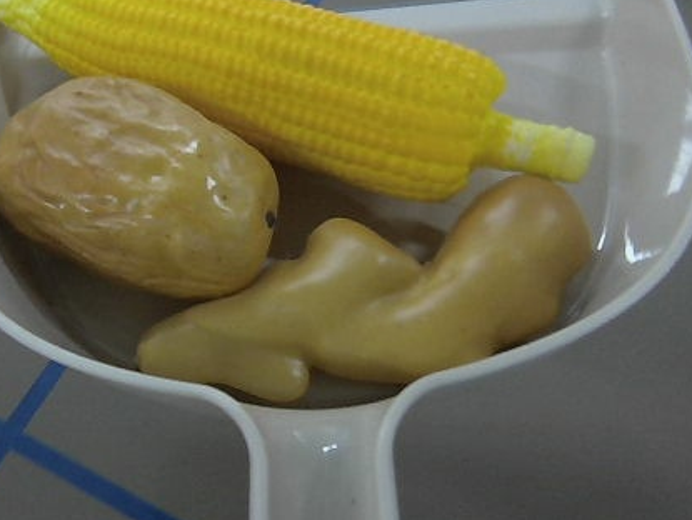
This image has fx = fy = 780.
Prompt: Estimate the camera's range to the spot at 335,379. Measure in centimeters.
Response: 22.2 cm from the camera.

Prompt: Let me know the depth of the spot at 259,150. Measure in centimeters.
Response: It's about 23.8 cm away.

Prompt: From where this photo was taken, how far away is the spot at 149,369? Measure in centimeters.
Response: It's 21.3 cm away.

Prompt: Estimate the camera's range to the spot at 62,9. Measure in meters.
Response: Around 0.237 m.

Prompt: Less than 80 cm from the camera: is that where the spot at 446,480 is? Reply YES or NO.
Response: YES

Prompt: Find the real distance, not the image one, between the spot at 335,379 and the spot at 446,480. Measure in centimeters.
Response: Somewhere around 16.6 cm.

